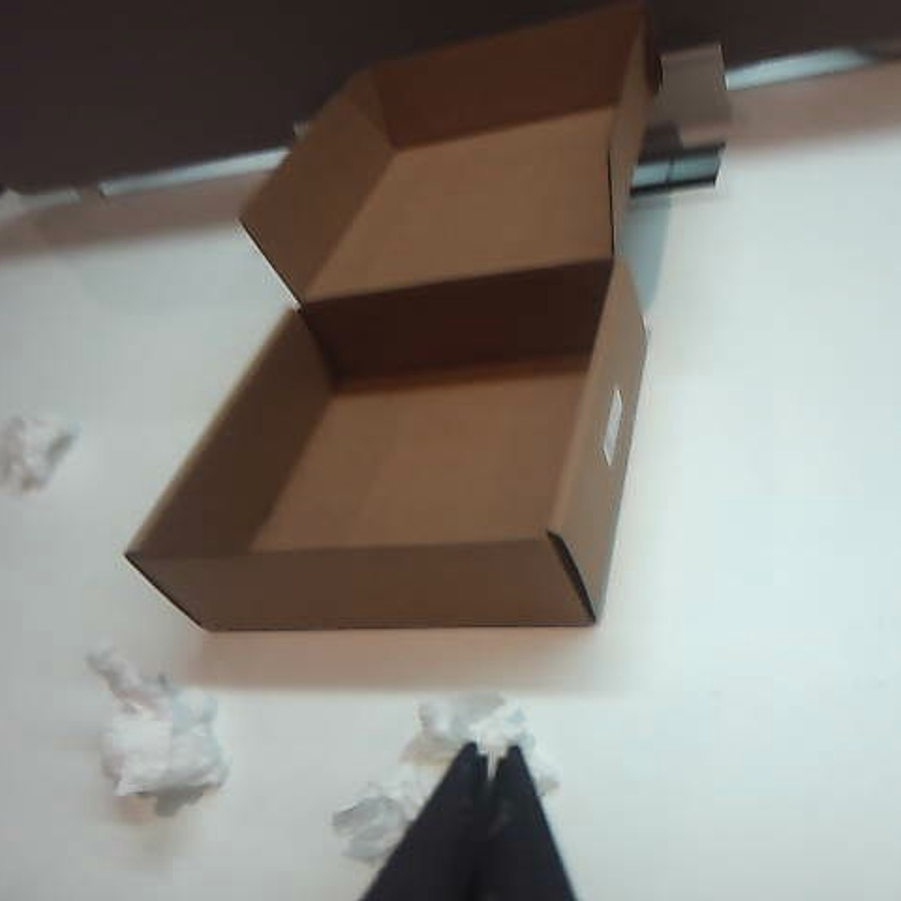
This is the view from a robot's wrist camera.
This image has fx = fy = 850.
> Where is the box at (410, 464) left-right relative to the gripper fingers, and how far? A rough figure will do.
My estimate is 9 cm left.
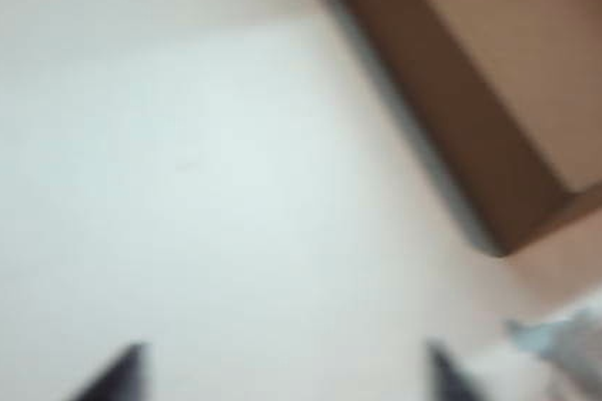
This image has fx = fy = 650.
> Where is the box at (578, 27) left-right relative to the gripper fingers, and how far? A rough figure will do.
My estimate is 14 cm right.
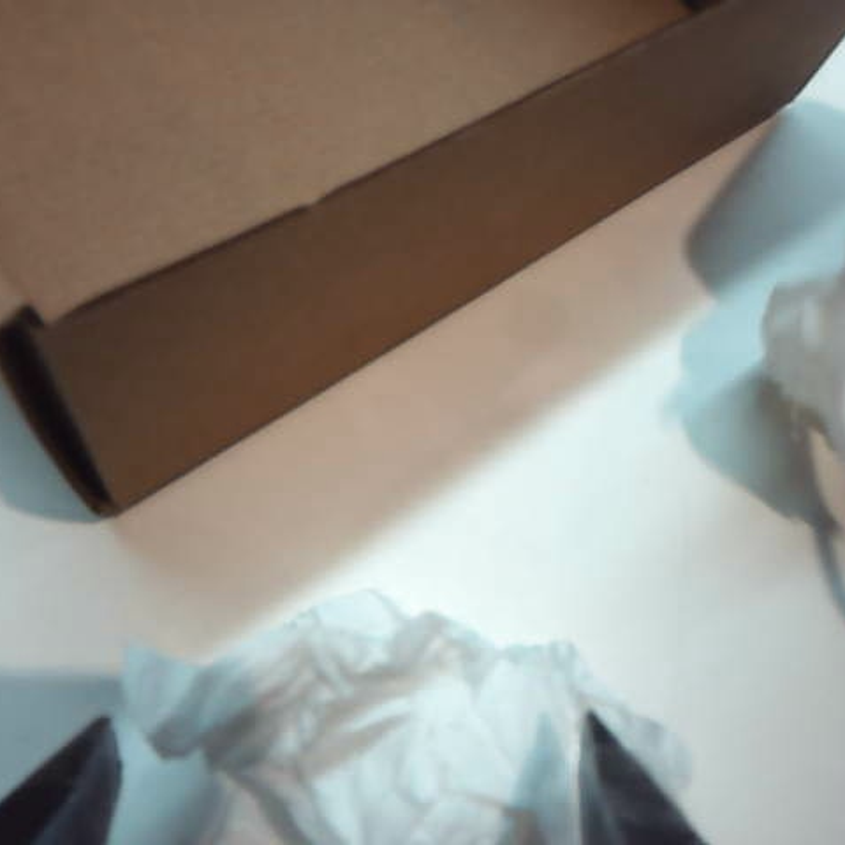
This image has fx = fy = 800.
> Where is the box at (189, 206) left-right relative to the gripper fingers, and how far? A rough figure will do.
My estimate is 4 cm left.
